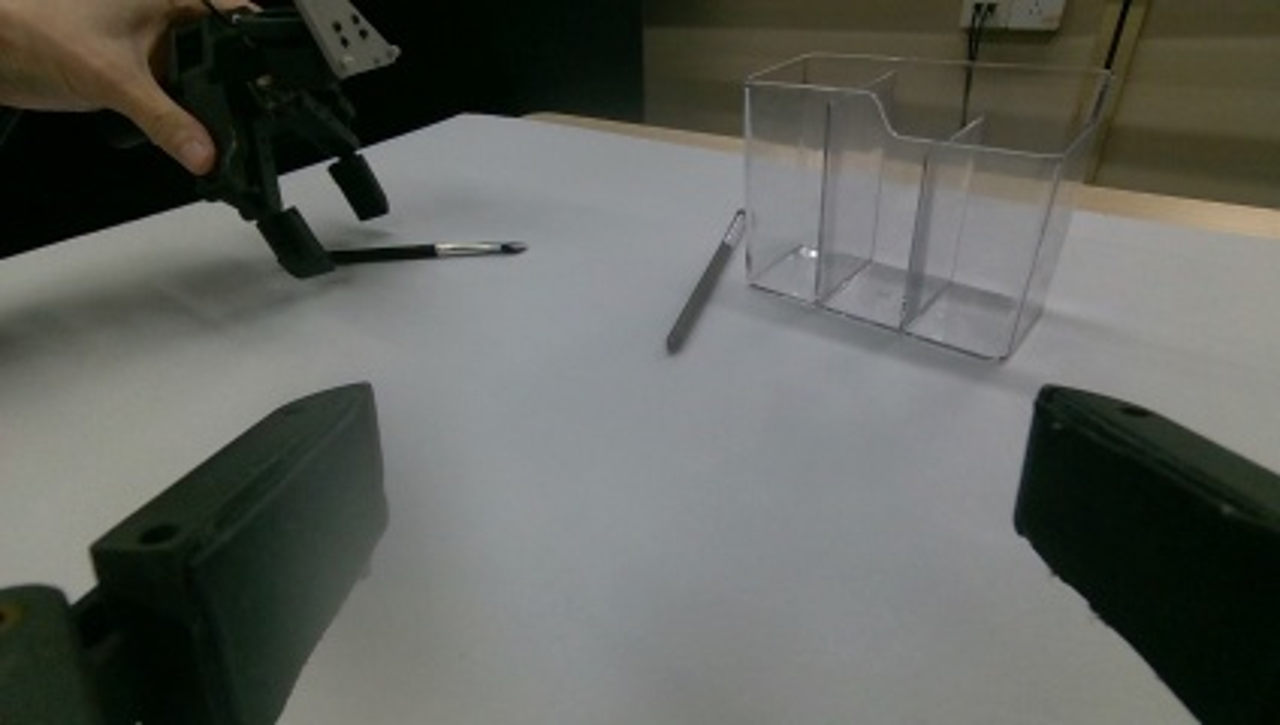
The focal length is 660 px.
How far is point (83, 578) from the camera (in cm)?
21.7
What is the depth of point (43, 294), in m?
0.409
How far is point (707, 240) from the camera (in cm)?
38.8
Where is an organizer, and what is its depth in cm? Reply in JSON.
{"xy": [919, 158], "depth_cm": 24.6}
